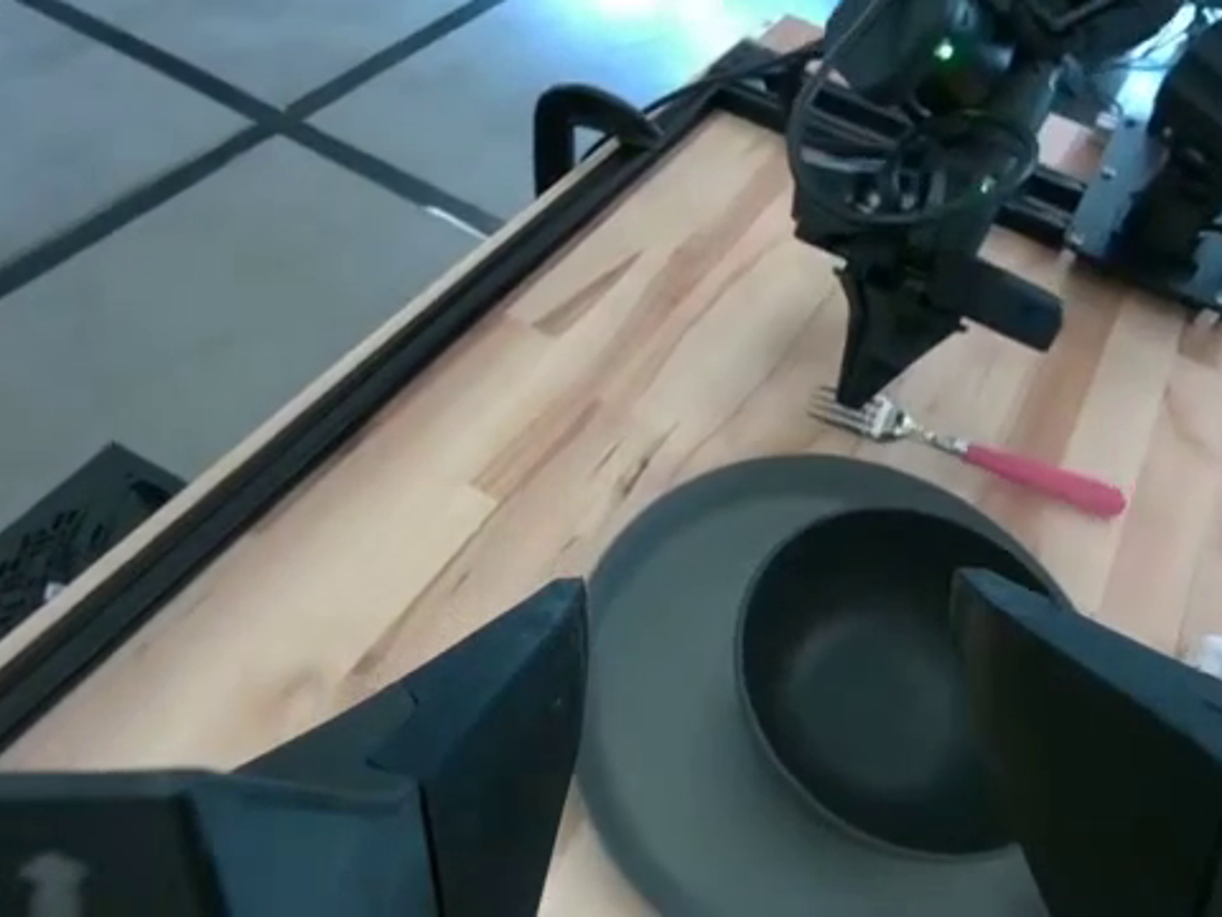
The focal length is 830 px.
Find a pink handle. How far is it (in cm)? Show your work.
Pixel: (1093, 495)
Opposite edges: (965, 454), (1124, 507)
Size in the image = √((1124 − 965)² + (507 − 454)²) = 168 px
Physical size ≈ 9.9 cm
Distance from the camera = focal length × physical size ÷ size in the image = 830 × 9.9 ÷ 168 = 48.9 cm
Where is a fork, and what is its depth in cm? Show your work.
Pixel: (877, 421)
Opposite edges: (816, 395), (1126, 504)
Size in the image = √((1126 − 816)² + (504 − 395)²) = 329 px
Physical size ≈ 19.6 cm
Distance from the camera = focal length × physical size ÷ size in the image = 830 × 19.6 ÷ 329 = 49.4 cm
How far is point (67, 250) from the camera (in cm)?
173.9
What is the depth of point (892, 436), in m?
0.505
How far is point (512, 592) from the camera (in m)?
0.419
